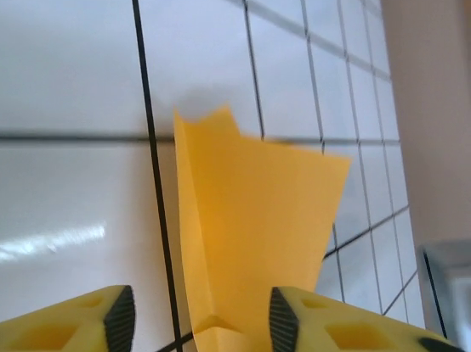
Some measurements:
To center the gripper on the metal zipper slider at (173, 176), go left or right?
Not in this picture.

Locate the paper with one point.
(258, 220)

